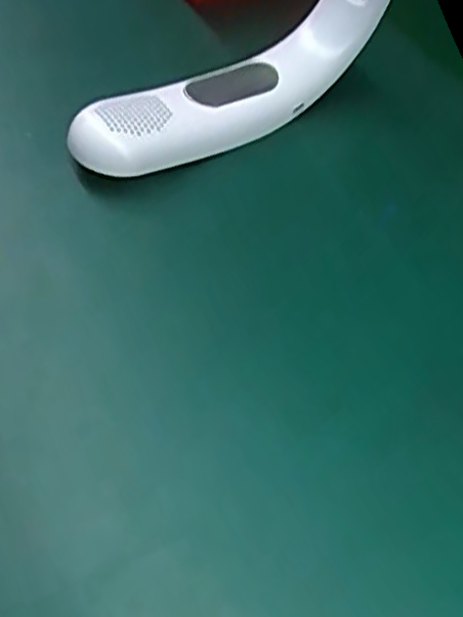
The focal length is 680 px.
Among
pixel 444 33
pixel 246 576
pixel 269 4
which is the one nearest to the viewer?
pixel 444 33

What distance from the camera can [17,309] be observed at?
34.1cm

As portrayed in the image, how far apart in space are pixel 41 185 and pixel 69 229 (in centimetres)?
2.6

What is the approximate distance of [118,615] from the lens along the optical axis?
1.365 ft

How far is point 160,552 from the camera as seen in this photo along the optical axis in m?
0.430

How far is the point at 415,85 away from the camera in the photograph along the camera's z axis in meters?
0.390

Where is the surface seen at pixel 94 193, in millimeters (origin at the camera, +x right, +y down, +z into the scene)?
(-72, -60, 360)

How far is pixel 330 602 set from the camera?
439mm

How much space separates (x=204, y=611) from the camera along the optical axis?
431 mm

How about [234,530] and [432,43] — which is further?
[234,530]

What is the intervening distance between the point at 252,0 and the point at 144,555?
14.95 inches

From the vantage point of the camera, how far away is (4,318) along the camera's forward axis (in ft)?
1.108

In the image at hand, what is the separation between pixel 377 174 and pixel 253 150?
3.15 inches

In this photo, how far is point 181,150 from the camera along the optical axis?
363 millimetres

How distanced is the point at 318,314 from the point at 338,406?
0.064m

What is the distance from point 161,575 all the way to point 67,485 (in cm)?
8.9

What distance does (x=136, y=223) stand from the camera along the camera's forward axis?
1.209 ft

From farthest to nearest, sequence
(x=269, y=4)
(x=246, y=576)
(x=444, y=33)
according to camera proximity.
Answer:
(x=269, y=4)
(x=246, y=576)
(x=444, y=33)

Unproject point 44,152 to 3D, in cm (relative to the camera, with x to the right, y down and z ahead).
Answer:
(-9.9, -8.2, 36.5)

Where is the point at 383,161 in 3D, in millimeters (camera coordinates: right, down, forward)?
(89, -86, 401)

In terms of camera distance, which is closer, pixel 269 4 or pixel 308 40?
pixel 308 40

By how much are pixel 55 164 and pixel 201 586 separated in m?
0.275
